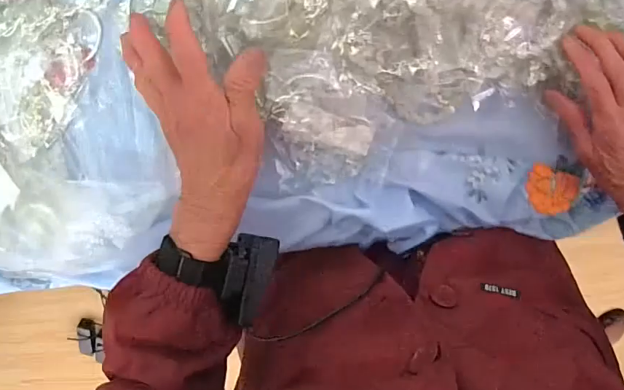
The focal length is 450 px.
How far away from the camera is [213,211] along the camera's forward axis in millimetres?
309

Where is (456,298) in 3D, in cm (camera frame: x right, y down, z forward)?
(10.4, 7.2, 30.4)

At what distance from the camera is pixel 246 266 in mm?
319

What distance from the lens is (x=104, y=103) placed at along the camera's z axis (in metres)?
0.352

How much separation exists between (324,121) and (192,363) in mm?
204

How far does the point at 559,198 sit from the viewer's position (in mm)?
360

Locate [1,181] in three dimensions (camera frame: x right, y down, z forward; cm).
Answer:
(-28.6, -2.6, 34.1)

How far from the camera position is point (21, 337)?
136.8 centimetres

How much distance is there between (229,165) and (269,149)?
0.081 meters

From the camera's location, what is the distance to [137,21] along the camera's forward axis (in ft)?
0.978

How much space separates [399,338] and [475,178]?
17.1cm

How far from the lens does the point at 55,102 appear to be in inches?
12.96

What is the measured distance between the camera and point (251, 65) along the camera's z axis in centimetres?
28.9

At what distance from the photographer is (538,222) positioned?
39.2 centimetres

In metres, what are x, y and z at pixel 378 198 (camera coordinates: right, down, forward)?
(0.054, 0.003, 0.362)

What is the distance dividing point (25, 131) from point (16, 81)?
0.046 metres
